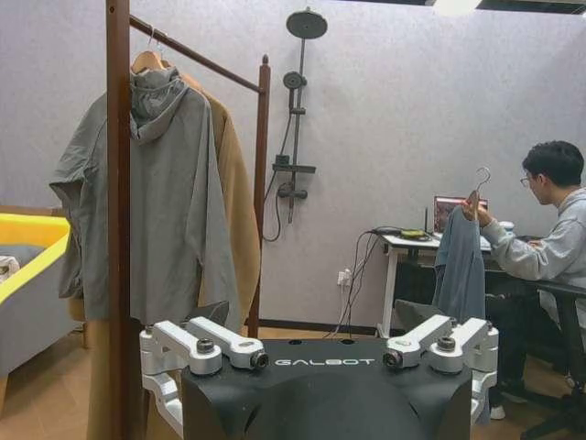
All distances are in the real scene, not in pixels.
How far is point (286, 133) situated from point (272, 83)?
0.324m

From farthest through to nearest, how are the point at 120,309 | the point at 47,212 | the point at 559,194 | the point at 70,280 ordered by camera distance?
1. the point at 47,212
2. the point at 559,194
3. the point at 70,280
4. the point at 120,309

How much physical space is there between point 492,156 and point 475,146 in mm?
127

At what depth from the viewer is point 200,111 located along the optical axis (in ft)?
2.808

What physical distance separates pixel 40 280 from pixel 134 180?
3.286ft

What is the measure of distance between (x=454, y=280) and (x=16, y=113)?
283.0cm

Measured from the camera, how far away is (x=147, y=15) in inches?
89.66

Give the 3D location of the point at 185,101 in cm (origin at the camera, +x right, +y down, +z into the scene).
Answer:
(-26.1, -29.7, 86.6)

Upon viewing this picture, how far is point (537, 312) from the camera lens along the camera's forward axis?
1.563 meters

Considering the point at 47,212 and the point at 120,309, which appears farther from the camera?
the point at 47,212

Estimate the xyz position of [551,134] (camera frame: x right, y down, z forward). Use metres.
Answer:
(1.645, -0.577, 2.288)

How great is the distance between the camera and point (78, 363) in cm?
186.7

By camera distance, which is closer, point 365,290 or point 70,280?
point 70,280

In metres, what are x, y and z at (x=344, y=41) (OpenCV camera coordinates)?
(0.319, -1.153, 2.269)

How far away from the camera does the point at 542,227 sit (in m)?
2.372

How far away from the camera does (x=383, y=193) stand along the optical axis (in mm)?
2378

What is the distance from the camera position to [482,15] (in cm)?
220.2

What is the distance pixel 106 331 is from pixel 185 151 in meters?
0.583

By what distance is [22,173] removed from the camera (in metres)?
2.437

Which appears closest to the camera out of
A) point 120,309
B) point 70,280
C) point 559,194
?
point 120,309

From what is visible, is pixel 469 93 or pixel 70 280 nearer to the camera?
pixel 70 280

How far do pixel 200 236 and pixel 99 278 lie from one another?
1.204 feet

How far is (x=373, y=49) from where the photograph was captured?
2270 millimetres
